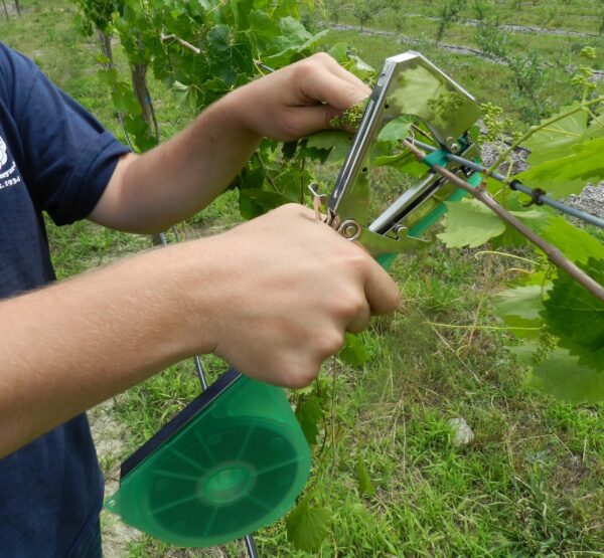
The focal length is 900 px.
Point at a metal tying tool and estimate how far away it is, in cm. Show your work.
Location: (425, 196)
Endpoints: (368, 250), (437, 67)
Span in pixels = √((437 - 368)² + (250 - 67)²) = 196 px
Physical span ≈ 13.2 cm
Depth = focal length · physical span / span in pixels = 900 · 13.2 / 196 = 60.6 cm
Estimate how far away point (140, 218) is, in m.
0.91
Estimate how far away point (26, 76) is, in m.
0.83
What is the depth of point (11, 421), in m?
0.54
